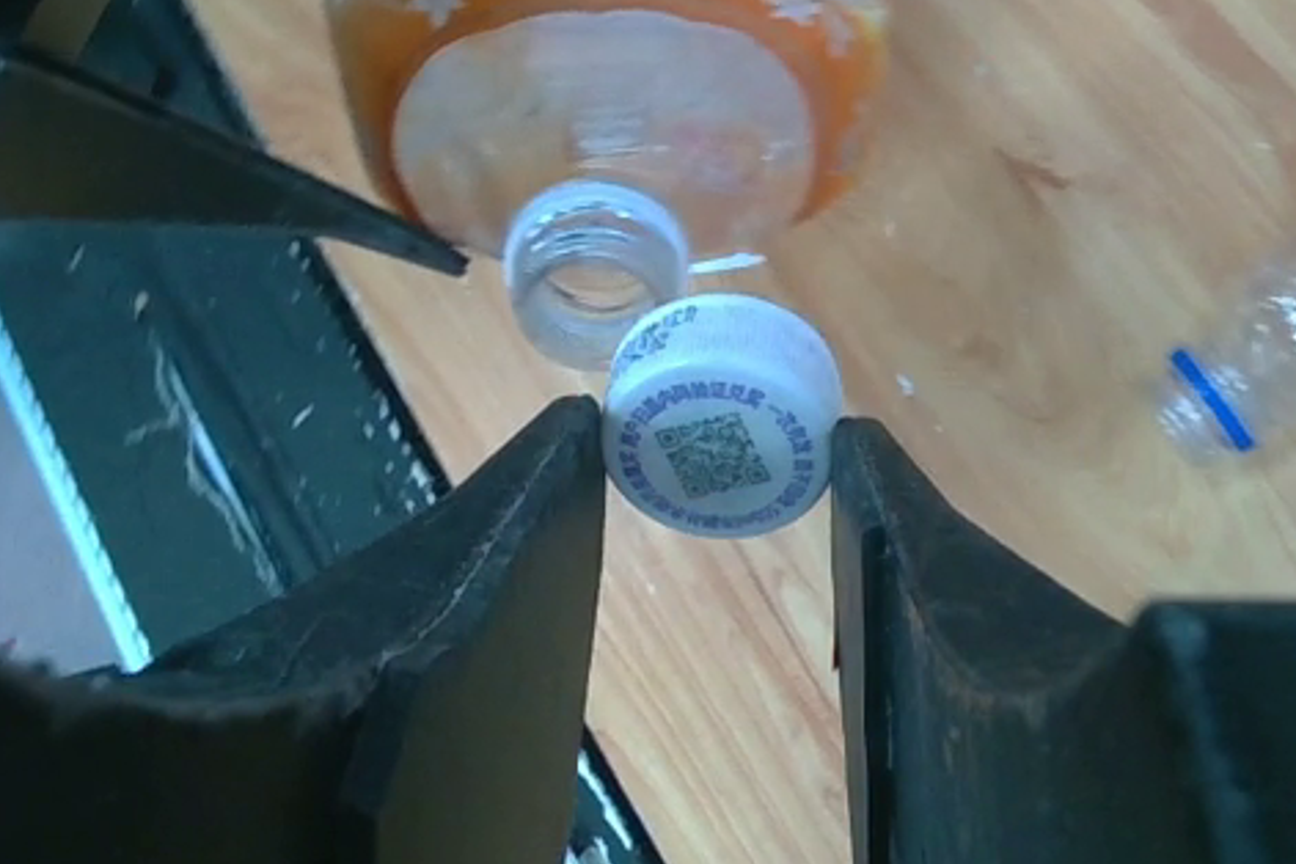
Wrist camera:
Input: A scan reads the image's pixels row by row starting from the top. Which does it reach first, the orange bottle seen at (x=614, y=50) or the white cap seen at (x=722, y=416)?
Output: the orange bottle
Input: Should the photographer's focus distance for the white cap seen at (x=722, y=416) be set farther or nearer compared with that for the orange bottle seen at (x=614, y=50)?
Output: nearer
Input: After applying np.flipud to the image, which would appear higher, the white cap seen at (x=722, y=416) or the orange bottle seen at (x=614, y=50)?
Output: the white cap
